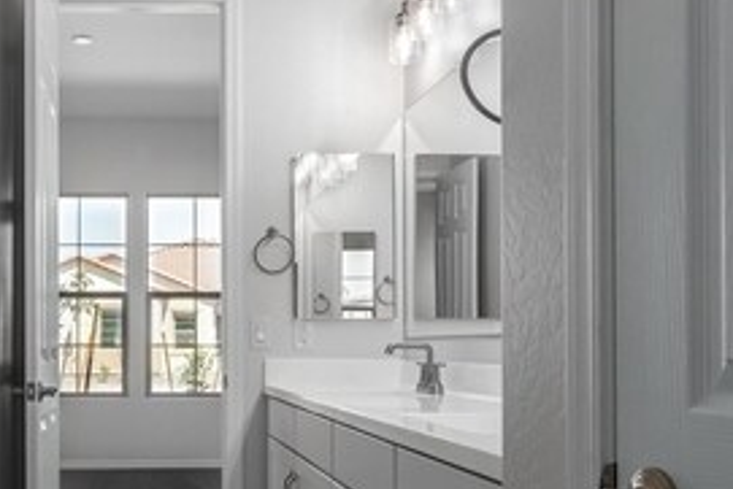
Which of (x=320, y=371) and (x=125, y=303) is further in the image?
(x=125, y=303)

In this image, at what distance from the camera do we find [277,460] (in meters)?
3.00

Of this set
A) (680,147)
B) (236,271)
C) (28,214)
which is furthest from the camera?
(236,271)

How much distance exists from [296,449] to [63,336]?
470 cm

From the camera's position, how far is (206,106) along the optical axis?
697cm

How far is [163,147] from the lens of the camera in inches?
285

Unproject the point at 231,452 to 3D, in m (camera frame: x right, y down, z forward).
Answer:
(-0.50, 0.77, 3.13)

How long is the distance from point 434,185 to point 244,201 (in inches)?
27.6

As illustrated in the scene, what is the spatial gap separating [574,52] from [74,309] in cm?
648

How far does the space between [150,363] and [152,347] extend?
0.46ft

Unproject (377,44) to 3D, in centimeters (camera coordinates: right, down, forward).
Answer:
(1, -75, 349)

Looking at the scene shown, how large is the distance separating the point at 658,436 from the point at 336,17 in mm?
2829

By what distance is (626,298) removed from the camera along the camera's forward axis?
91 cm

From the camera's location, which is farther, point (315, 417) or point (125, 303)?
point (125, 303)

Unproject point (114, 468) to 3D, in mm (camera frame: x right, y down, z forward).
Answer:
(-2057, 1846, 6781)

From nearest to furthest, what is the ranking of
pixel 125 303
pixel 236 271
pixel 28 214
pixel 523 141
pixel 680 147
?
pixel 680 147, pixel 523 141, pixel 28 214, pixel 236 271, pixel 125 303

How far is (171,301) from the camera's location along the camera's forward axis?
713cm

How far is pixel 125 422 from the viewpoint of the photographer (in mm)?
6922

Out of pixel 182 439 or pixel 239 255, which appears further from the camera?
pixel 182 439

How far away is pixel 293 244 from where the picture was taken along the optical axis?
327 centimetres

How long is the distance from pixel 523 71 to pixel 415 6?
80.6 inches

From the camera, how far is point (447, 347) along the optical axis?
2.97m

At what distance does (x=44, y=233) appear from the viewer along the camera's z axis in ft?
8.35
